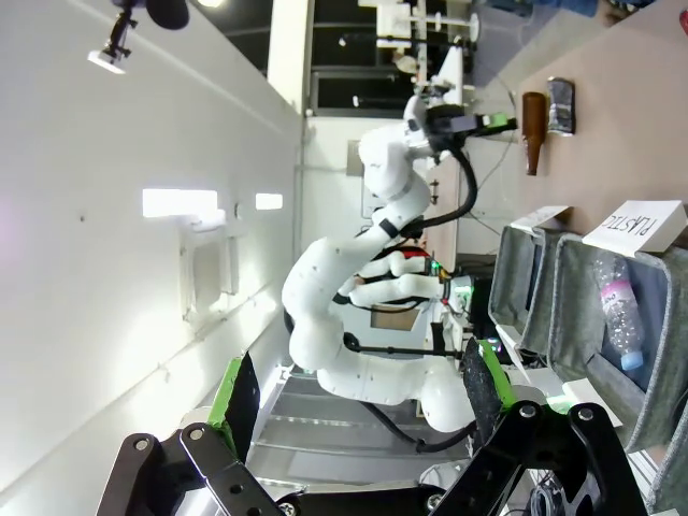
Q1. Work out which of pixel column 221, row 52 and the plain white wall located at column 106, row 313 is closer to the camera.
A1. plain white wall located at column 106, row 313

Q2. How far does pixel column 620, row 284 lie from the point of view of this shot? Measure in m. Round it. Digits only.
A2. 0.4

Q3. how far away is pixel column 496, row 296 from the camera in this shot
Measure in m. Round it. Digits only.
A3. 0.8

